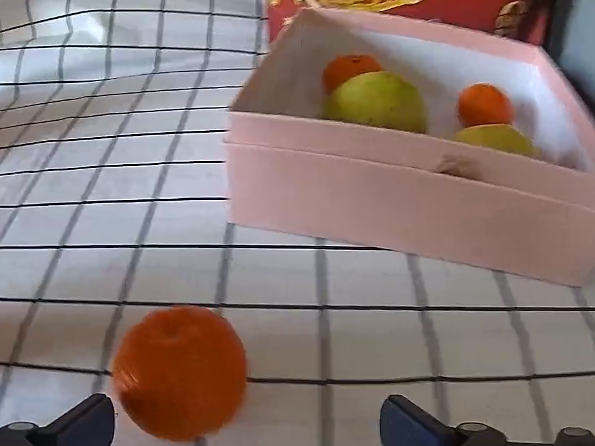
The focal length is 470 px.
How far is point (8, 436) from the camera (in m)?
0.081
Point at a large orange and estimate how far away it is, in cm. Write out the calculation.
Location: (181, 363)
Opposite edges: (157, 310), (204, 435)
Span in the image = √((204 − 157)² + (435 − 310)²) = 134 px
Real span ≈ 4.6 cm
Depth = focal length × real span / span in the image = 470 × 4.6 / 134 = 16.1 cm
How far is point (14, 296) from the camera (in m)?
0.229
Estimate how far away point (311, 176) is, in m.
0.214
